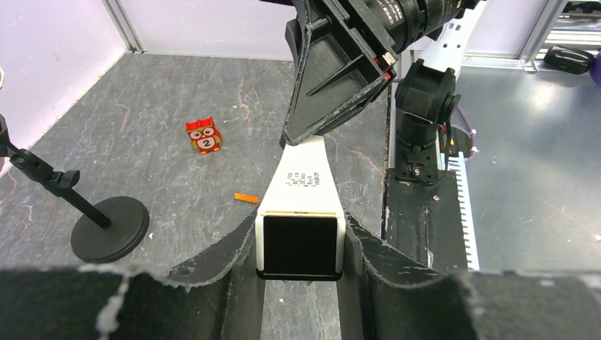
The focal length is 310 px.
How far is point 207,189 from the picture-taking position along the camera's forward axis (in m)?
0.541

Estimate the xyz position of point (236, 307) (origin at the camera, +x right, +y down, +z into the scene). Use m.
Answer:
(-0.015, 0.033, 0.075)

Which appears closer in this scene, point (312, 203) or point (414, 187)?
point (312, 203)

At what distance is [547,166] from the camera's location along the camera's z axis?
0.515 meters

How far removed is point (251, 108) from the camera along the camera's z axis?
0.669 metres

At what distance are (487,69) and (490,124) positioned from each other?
188 millimetres

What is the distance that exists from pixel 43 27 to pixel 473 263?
93.3cm

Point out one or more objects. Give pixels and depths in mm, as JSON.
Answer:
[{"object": "red owl tile", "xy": [203, 135], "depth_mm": 559}, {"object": "panel", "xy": [300, 246], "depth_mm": 101}]

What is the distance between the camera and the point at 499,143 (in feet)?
1.813

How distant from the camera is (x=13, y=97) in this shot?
626 millimetres

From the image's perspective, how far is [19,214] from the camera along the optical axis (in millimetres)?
536

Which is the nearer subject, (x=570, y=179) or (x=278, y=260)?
(x=278, y=260)

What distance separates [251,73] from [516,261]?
640 millimetres

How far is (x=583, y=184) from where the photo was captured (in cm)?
48.7

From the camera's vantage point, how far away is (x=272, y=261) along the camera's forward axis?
0.335 ft

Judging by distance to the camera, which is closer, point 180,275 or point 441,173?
point 180,275

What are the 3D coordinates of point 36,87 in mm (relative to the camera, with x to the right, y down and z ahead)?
(-563, -177, 668)

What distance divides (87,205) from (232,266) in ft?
1.519
